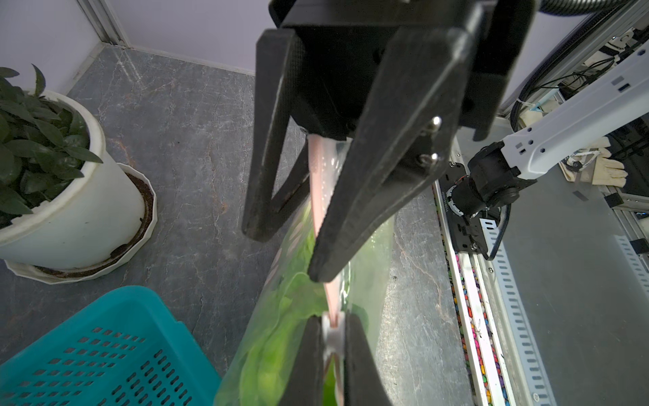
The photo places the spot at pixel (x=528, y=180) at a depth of 14 in.
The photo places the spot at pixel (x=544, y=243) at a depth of 19 in.
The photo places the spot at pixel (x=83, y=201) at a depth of 9 in.
